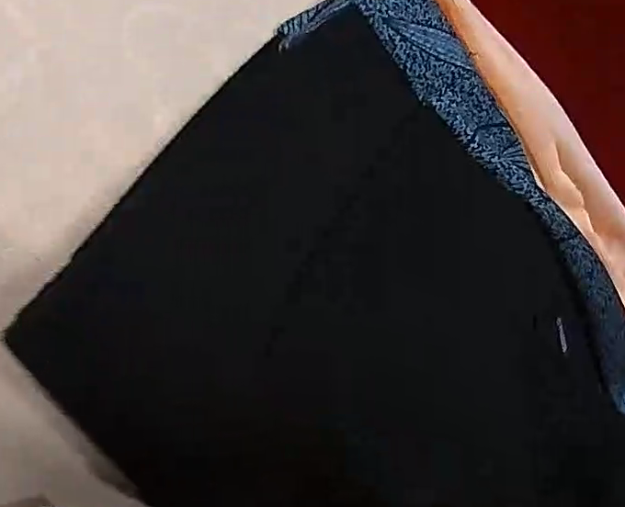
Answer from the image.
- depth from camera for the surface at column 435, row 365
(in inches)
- about 7.2 in
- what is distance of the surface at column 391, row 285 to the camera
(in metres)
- about 0.179 m
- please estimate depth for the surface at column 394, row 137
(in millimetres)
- about 191 mm
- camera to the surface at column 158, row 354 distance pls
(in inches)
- about 5.4 in
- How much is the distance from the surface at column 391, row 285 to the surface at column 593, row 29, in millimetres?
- about 181 mm
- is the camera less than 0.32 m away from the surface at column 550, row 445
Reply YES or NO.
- YES
